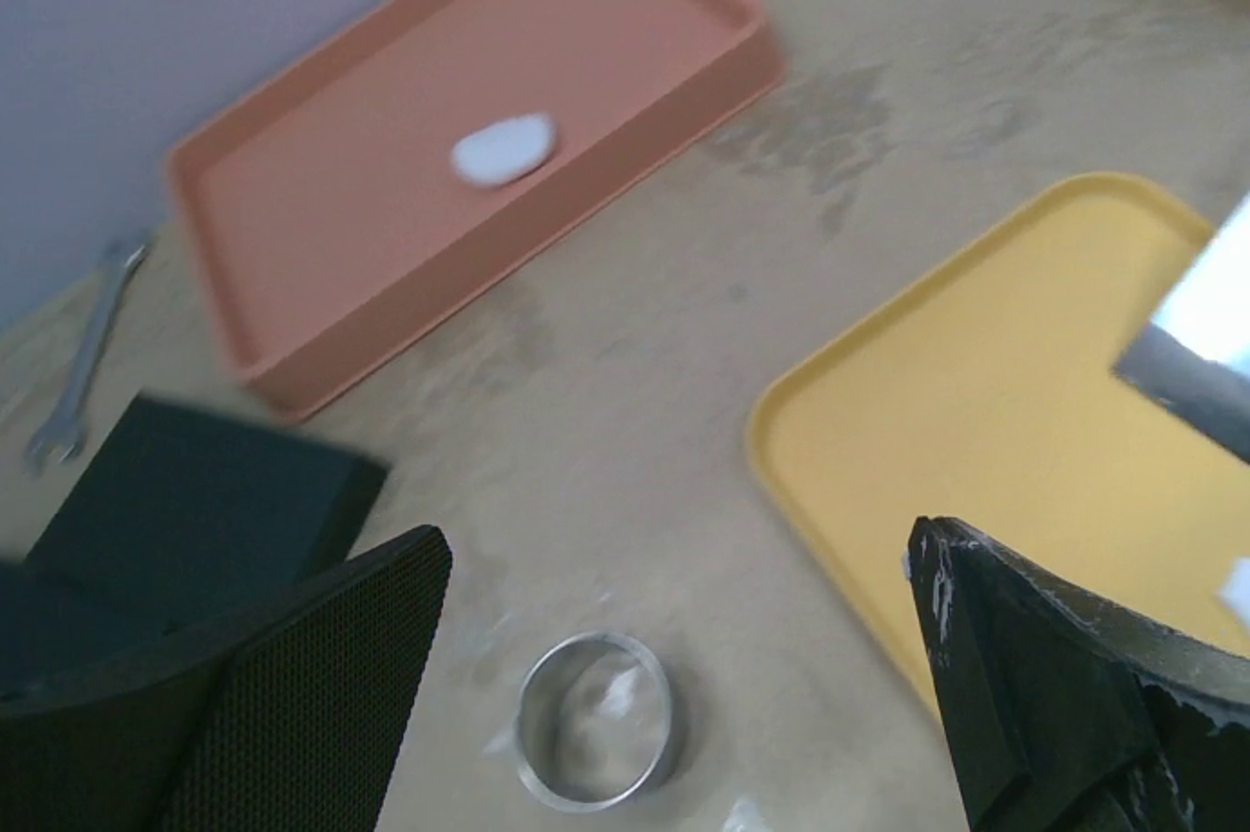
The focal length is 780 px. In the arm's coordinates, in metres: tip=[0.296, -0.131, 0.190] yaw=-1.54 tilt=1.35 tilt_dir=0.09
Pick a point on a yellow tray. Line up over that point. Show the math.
Yellow tray: pixel (959, 415)
Going straight down, the gripper lands at: (819, 683)
Error right in the image ≈ 0.066 m
Error up in the image ≈ 0.106 m
Image right, in the arm's axes = (cos(yaw), sin(yaw)) = (cos(-1.54), sin(-1.54)) = (0.031, -1.000)
Image up, in the arm's axes = (-sin(yaw), cos(yaw)) = (1.000, 0.031)
Move = error right · image right + error up · image up = 0.066 · (0.031, -1.000) + 0.106 · (1.000, 0.031) = (0.108, -0.063) m
Target = tip + move = (0.296, -0.131) + (0.108, -0.063) = (0.404, -0.194) m
Length of the move = √(0.108² + (-0.063)²) = 0.125 m
Lined up to begin with (within 0.02 m)? 0.125 ≥ 0.02, so no
